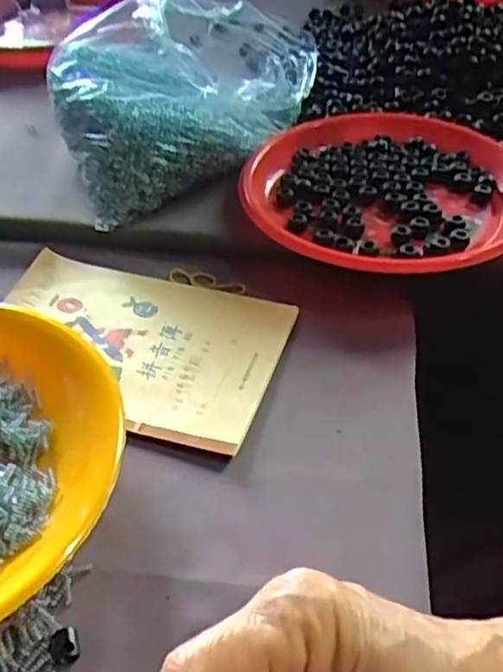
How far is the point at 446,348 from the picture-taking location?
64.1 centimetres

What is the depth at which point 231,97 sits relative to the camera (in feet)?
1.935

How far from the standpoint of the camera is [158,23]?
1.918ft

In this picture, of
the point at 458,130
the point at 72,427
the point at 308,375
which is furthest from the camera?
the point at 458,130

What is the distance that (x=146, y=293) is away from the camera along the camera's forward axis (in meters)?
0.527

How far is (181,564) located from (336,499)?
0.096 metres

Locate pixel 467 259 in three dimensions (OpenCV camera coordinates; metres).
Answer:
(0.150, -0.053, 0.492)

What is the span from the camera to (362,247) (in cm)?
52.0

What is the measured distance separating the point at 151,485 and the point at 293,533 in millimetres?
86

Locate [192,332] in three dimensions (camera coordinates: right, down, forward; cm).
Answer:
(-4.2, -0.2, 49.2)

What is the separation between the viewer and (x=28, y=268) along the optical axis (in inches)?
21.21

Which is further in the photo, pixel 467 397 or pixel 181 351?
pixel 467 397

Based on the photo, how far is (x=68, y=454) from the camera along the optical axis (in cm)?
39.2

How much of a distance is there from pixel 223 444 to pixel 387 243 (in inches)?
8.46

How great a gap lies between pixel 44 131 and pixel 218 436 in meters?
0.433

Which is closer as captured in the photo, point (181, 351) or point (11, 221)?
point (181, 351)

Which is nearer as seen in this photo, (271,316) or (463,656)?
(463,656)

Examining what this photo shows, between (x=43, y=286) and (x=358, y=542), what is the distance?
1.003 ft

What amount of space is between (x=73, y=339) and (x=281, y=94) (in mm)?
341

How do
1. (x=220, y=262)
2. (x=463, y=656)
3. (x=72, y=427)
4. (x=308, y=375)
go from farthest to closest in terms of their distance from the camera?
(x=220, y=262), (x=308, y=375), (x=72, y=427), (x=463, y=656)

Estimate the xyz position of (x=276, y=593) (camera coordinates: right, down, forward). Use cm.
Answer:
(0.7, 7.3, 19.5)

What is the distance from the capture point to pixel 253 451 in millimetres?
417

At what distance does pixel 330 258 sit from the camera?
492mm
